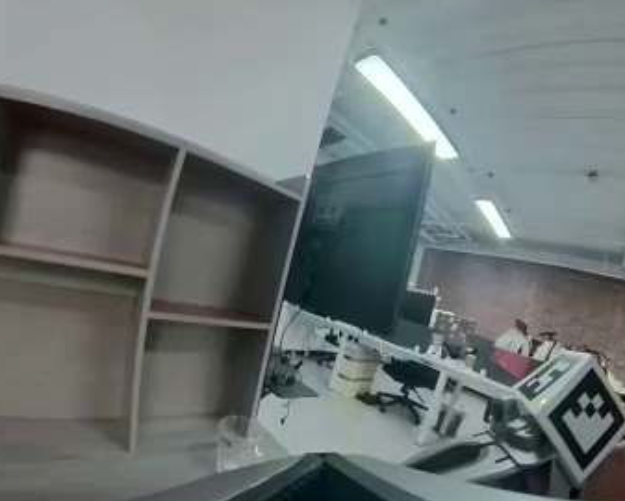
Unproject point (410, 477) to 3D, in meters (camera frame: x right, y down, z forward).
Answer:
(0.034, 0.076, 0.072)

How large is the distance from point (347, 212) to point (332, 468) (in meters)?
1.112

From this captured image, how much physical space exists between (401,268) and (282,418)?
6.016ft

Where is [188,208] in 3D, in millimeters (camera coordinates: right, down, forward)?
(-262, -95, 575)

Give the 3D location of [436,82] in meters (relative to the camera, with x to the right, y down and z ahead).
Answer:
(0.990, -1.412, 2.102)

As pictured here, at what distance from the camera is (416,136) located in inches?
113.67

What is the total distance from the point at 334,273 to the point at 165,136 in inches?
32.59

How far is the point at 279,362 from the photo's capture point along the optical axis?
122.4cm

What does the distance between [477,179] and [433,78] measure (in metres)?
1.675

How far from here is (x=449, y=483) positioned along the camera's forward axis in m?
0.064

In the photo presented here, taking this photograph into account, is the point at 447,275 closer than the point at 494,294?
No

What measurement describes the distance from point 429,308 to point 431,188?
207.4cm

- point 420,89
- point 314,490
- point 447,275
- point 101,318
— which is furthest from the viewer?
point 447,275

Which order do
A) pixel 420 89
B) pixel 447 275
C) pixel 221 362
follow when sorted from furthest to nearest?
pixel 447 275
pixel 420 89
pixel 221 362

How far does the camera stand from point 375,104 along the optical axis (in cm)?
260.1

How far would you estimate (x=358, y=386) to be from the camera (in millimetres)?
2897

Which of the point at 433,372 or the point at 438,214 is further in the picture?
the point at 438,214

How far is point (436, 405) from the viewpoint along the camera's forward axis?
1.994 m

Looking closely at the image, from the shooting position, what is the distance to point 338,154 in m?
3.661

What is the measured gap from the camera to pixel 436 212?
4.185 meters

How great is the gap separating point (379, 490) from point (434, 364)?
95.35 inches

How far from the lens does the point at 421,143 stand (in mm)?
989

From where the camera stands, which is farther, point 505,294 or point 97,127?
point 505,294
